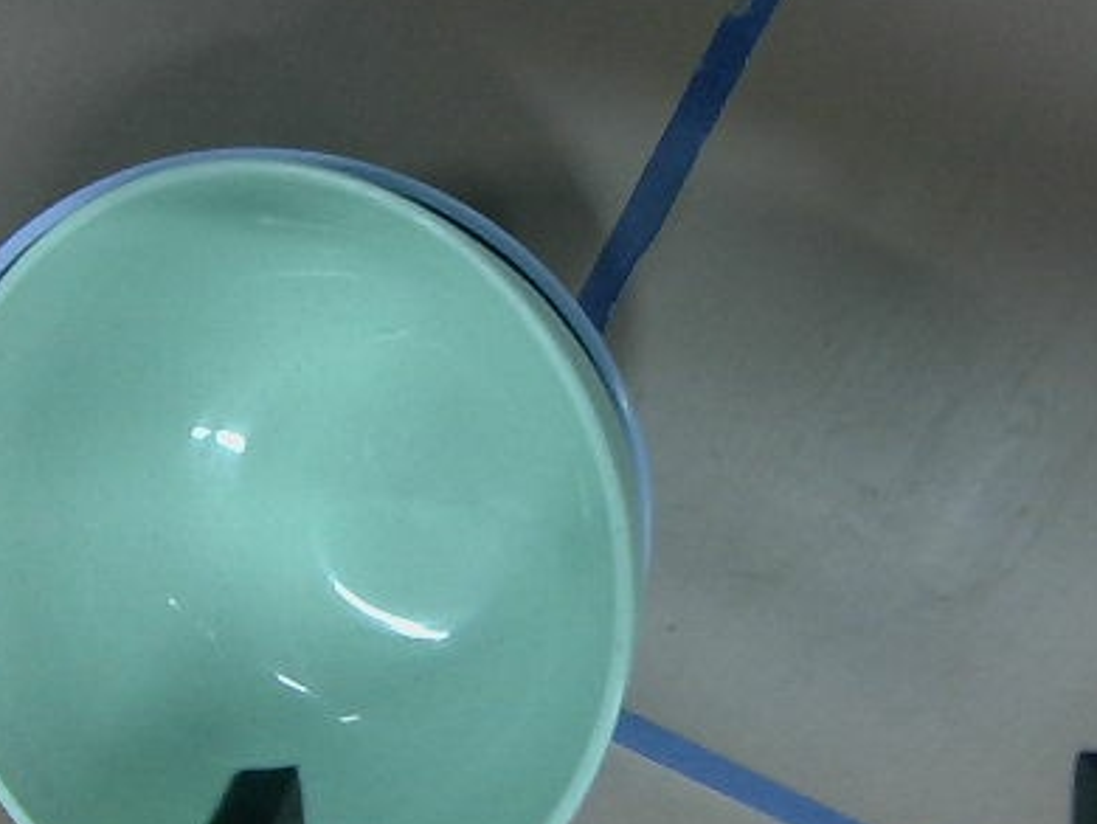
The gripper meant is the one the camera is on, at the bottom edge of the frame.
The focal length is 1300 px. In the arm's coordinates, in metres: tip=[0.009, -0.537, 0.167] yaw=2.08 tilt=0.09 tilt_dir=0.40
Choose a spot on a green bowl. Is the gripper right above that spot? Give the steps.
Green bowl: pixel (274, 462)
Where the gripper would land: (638, 410)
Error right in the picture ~ -0.091 m
Error up in the picture ~ -0.009 m
Picture right, in the arm's axes = (cos(yaw), sin(yaw)) = (cos(2.08), sin(2.08)) = (-0.487, 0.873)
Picture up, in the arm's axes = (-sin(yaw), cos(yaw)) = (-0.873, -0.487)
Move = error right * picture right + error up * picture up = -0.091 * (-0.487, 0.873) + (-0.009) * (-0.873, -0.487) = (0.052, -0.075) m
Goal = tip + move = (0.009, -0.537) + (0.052, -0.075) = (0.061, -0.612) m
Distance to move = sqrt(0.052**2 + (-0.075)**2) = 0.091 m
Lined up (within 0.02 m)? 0.091 >= 0.02, so no
